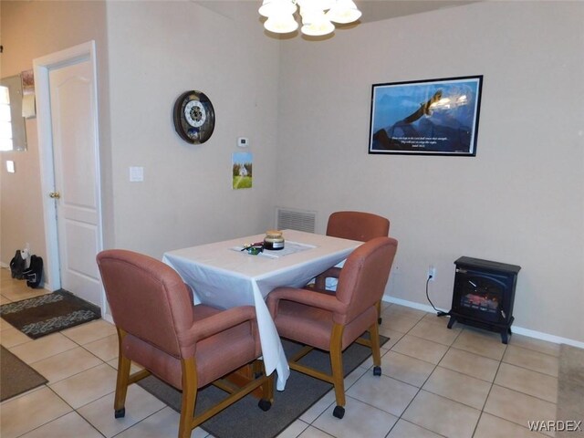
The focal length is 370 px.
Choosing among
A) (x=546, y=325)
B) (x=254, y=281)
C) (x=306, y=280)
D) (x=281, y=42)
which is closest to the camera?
(x=254, y=281)

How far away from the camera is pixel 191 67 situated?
332 centimetres

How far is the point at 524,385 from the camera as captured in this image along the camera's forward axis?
2.39m

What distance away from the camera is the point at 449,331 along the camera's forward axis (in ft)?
10.3

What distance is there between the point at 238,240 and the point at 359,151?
1758 millimetres

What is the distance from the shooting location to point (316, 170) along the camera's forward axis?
415cm

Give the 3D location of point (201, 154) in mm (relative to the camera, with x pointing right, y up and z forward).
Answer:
(-859, 609, 3521)

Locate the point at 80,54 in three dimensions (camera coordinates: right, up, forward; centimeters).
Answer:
(-169, 132, 298)

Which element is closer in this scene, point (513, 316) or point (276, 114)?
point (513, 316)

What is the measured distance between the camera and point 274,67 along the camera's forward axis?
4.23 meters

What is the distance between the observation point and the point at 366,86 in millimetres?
3701

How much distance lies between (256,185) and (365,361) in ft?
7.57

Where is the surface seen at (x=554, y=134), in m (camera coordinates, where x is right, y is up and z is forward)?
(2.01, 0.65, 2.85)

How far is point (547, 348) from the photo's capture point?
115 inches

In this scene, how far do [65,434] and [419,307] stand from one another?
2972mm

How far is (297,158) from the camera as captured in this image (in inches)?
169

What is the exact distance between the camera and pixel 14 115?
385 centimetres

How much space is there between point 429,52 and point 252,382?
3065 millimetres

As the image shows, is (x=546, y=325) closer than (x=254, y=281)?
No

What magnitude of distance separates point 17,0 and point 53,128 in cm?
128

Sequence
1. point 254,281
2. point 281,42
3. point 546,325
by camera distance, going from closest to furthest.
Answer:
point 254,281
point 546,325
point 281,42

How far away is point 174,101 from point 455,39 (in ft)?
8.10

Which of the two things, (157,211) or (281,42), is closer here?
(157,211)
